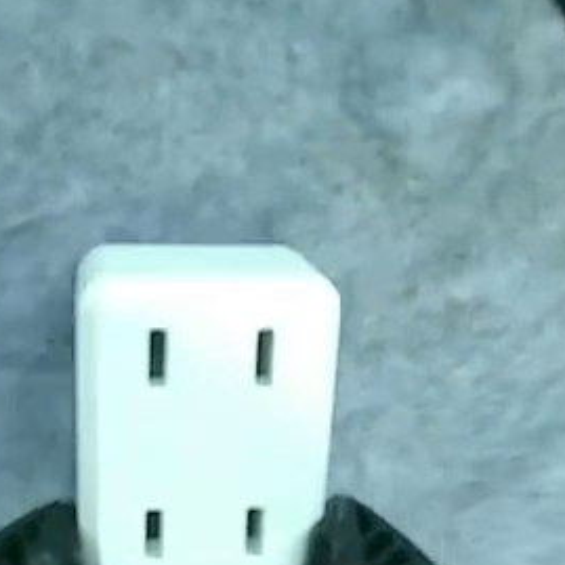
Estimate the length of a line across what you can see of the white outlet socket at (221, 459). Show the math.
True span ≈ 2.9 cm
Opposite edges: (76, 459), (328, 459)
Apparent span = 328 − 76 = 252 px
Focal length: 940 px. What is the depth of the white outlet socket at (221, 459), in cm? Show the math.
Distance from the camera = focal length × true span ÷ apparent span = 940 × 2.9 ÷ 252 = 10.8 cm
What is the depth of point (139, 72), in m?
0.115
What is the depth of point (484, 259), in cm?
12.6
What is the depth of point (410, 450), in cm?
13.3
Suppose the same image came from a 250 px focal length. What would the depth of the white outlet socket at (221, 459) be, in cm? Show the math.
Distance from the camera = focal length × true span ÷ apparent span = 250 × 2.9 ÷ 252 = 2.9 cm
